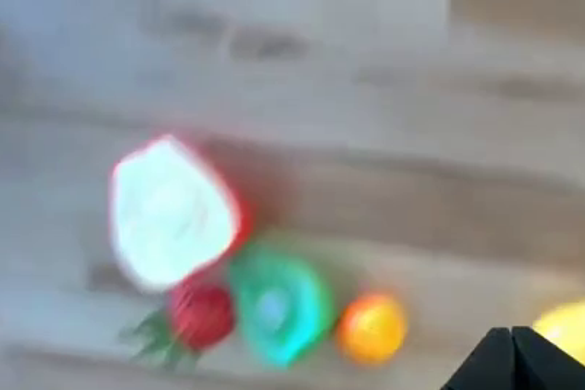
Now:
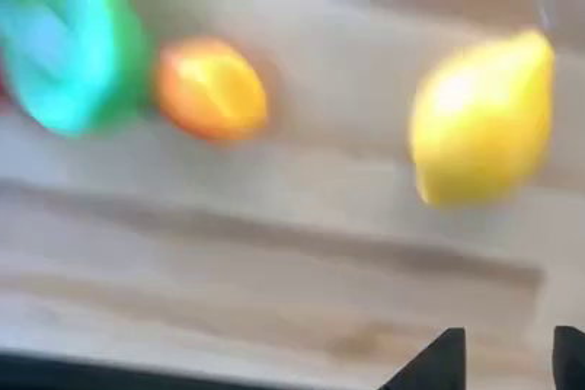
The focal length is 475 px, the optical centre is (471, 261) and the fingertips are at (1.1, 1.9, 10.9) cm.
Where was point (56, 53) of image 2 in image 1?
[276, 314]
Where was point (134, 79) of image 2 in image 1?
[325, 327]
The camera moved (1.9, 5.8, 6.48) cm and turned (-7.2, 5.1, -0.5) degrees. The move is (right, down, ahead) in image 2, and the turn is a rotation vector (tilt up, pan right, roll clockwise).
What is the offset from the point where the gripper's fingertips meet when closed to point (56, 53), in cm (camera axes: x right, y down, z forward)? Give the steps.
Same point in image 1: (276, 314)
Lens distortion: small
Corrected for the turn = (276, 314) rotated by (7.2, -5.1, 0.5) degrees = (226, 253)
Parallax in y = 253 - 53 = 200 px
Pixels from centre = 253 - 261 = -8 px
Depth = (focal length × move down - pixels from centre × move ahead) / parallax = (475 × 5.8 - (-8) × 6.48) / 200 = (2755 - (-51.84)) / 200 = 2806.84 / 200 = 14.0 cm
Right of the camera ≈ -12.4 cm
Down from the camera ≈ -6.3 cm
Offset = (right, down, depth) - fingertips = (-12.4, -6.3, 14.0) - (1.1, 1.9, 10.9) = (-13.5, -8.2, 3.1) cm
Would closing now pinch that exact spot? no
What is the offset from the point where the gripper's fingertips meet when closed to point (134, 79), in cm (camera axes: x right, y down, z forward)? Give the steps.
Same point in image 1: (325, 327)
Lens distortion: small
Corrected for the turn = (325, 327) rotated by (7.2, -5.1, 0.5) degrees = (279, 267)
Parallax in y = 267 - 79 = 188 px
Pixels from centre = 267 - 261 = 6 px
Depth = (focal length × move down - pixels from centre × move ahead) / parallax = (475 × 5.8 - 6 × 6.48) / 188 = (2755 - 38.88) / 188 = 2716.12 / 188 = 14.4 cm
Right of the camera ≈ -10.4 cm
Down from the camera ≈ -5.7 cm
Offset = (right, down, depth) - fingertips = (-10.4, -5.7, 14.4) - (1.1, 1.9, 10.9) = (-11.5, -7.6, 3.5) cm
Would closing now pinch that exact spot? no
